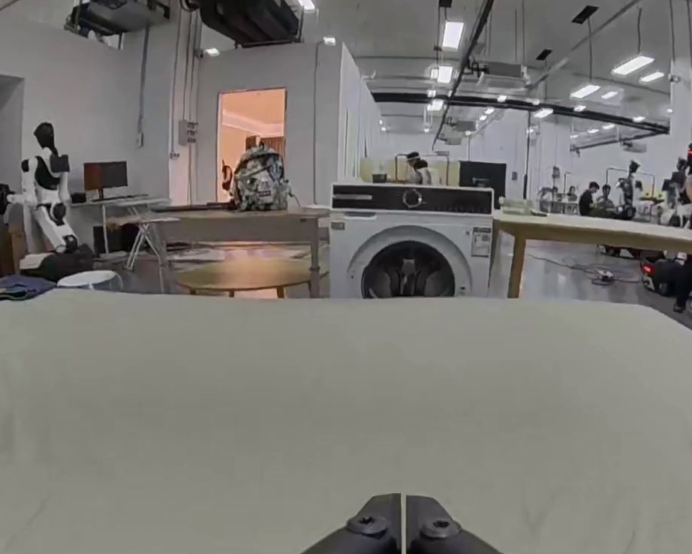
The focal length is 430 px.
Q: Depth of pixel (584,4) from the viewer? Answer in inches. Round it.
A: Roughly 275 inches from the viewpoint.
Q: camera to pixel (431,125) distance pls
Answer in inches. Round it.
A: Roughly 328 inches from the viewpoint.
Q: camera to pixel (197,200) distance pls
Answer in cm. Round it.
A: About 677 centimetres.
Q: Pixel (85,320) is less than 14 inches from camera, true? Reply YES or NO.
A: NO.
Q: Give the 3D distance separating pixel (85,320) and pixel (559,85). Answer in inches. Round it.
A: Around 374 inches, point to point.
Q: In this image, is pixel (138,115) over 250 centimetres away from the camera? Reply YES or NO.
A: YES.
